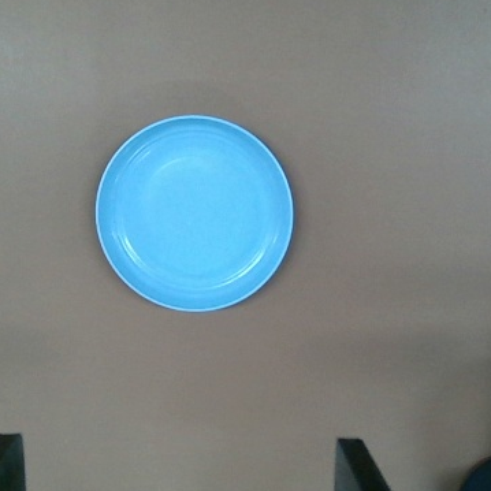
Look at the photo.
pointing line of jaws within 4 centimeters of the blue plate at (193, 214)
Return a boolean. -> False
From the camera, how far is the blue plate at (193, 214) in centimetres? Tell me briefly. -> Roughly 55.0 centimeters.
